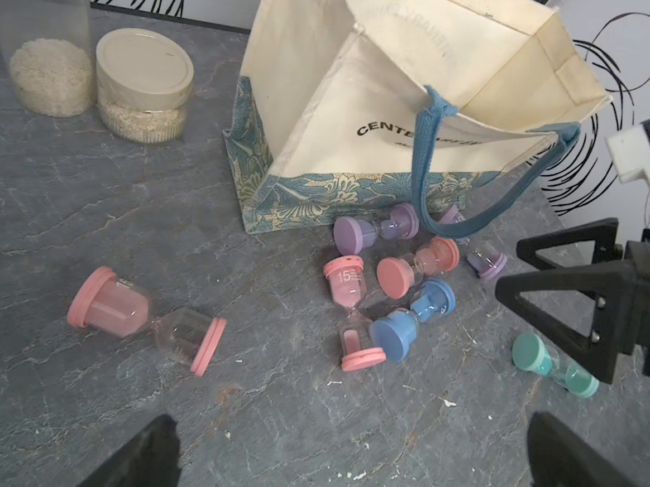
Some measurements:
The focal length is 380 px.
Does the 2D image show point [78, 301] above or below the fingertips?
Above
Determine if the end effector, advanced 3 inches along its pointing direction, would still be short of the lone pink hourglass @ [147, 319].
Yes
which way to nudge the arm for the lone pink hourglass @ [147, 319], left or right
left
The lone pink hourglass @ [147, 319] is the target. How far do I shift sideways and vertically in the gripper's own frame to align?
6.6 inches to the left / 4.9 inches down
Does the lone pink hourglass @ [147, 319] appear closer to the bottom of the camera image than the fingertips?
No
